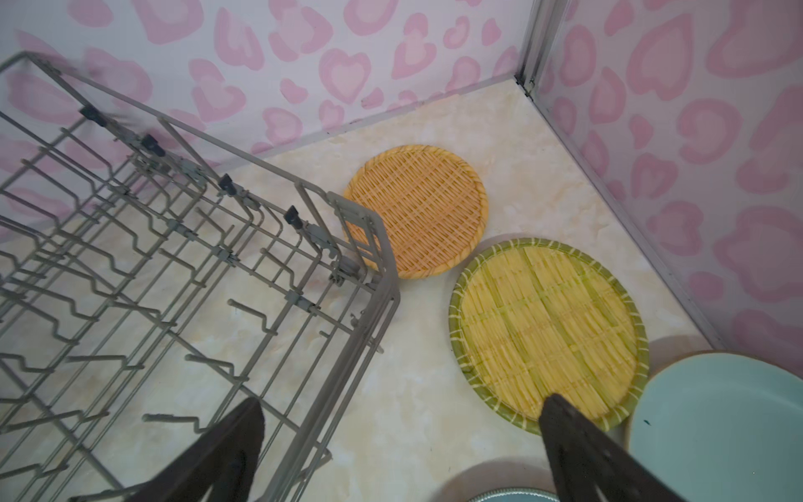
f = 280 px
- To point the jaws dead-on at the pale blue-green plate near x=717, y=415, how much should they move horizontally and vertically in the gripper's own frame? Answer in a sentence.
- I'd say 27.6 cm right and 13.8 cm down.
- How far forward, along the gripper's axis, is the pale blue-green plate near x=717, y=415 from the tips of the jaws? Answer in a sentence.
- That'd be 9.2 cm.
